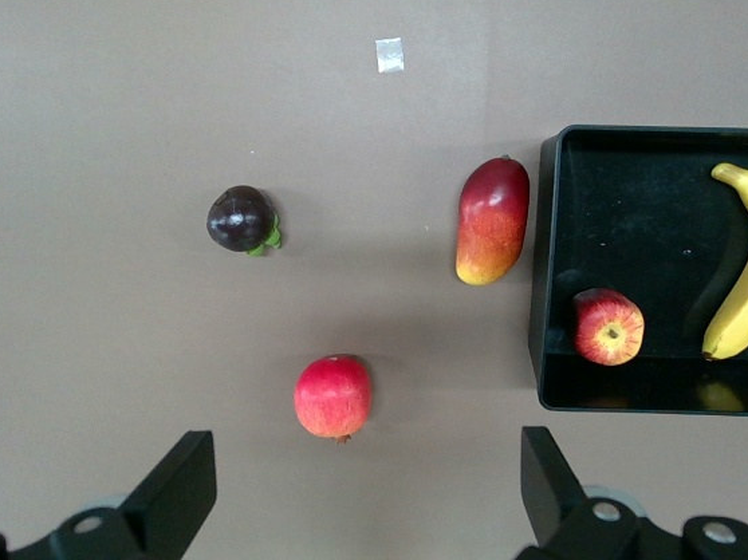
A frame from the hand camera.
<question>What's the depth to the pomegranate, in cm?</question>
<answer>about 48.7 cm</answer>
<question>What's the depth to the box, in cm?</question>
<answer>about 50.3 cm</answer>
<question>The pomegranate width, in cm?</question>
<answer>about 7.5 cm</answer>
